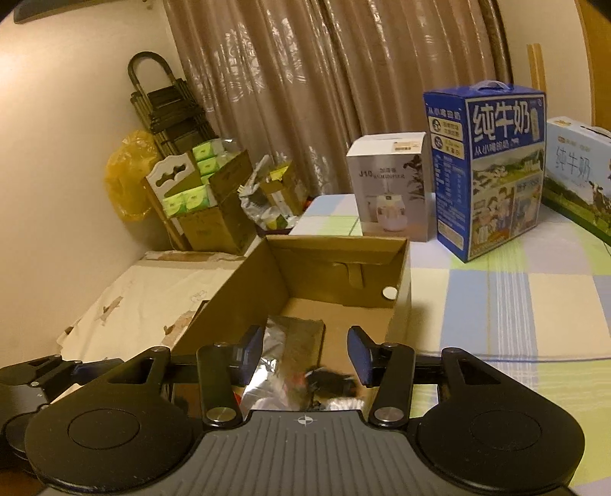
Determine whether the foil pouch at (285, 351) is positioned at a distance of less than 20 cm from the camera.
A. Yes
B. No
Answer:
B
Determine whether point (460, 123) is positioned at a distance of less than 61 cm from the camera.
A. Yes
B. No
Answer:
A
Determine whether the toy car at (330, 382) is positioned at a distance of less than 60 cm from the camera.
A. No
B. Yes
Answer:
B
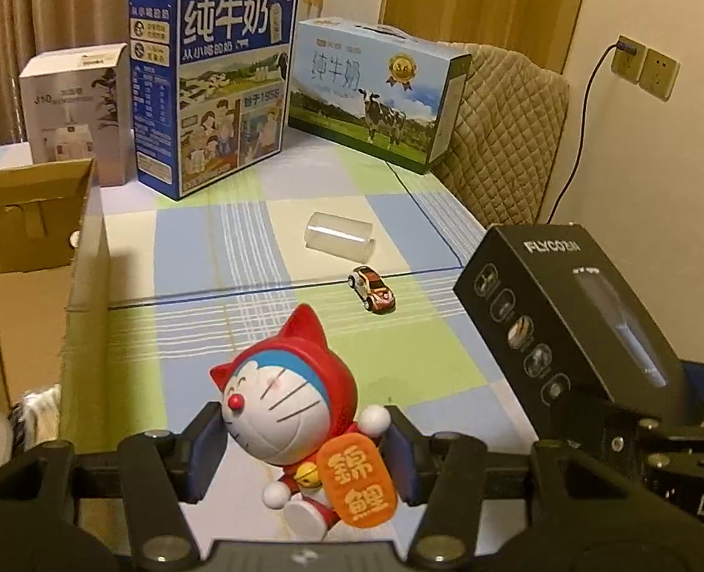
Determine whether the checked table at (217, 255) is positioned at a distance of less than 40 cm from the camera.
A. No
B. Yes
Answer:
A
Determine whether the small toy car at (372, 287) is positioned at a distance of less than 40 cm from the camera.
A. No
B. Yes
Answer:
A
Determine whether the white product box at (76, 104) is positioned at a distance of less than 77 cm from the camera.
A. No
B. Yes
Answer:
B
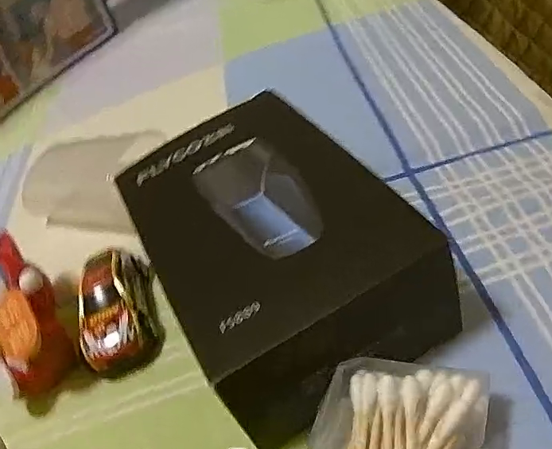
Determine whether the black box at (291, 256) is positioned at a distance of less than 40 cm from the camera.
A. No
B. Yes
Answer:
B
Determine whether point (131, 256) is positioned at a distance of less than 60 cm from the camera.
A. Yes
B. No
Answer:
A
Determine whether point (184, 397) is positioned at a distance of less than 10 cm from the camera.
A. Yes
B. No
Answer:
B
